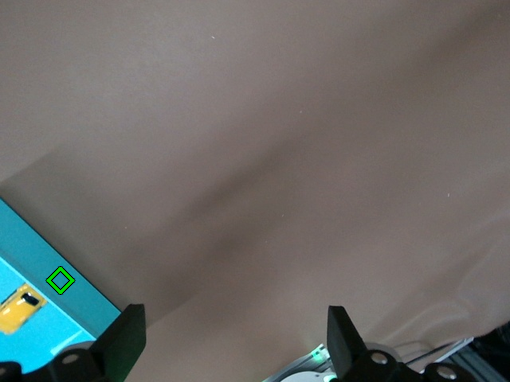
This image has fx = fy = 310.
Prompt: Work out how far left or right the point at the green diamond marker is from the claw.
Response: left 11.1 inches

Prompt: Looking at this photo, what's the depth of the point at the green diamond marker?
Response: 17.7 inches

